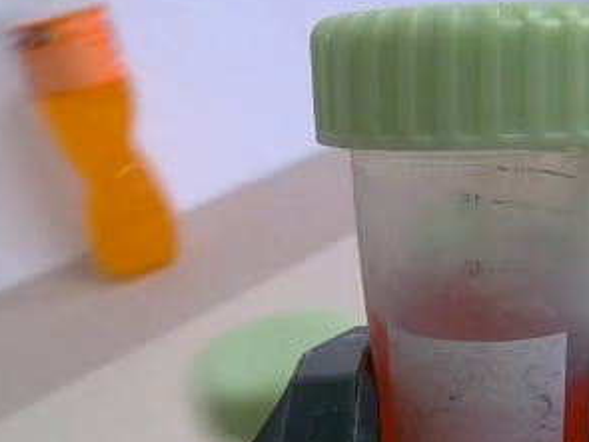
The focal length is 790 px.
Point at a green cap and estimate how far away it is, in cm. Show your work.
Location: (478, 75)
Opposite edges: (483, 7), (483, 149)
Size in pixels = 149 − 7 = 142 px
Real size ≈ 1.2 cm
Depth = focal length × real size ÷ size in pixels = 790 × 1.2 ÷ 142 = 6.7 cm
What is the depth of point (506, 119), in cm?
6.6
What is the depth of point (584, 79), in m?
0.066
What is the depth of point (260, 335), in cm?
16.0
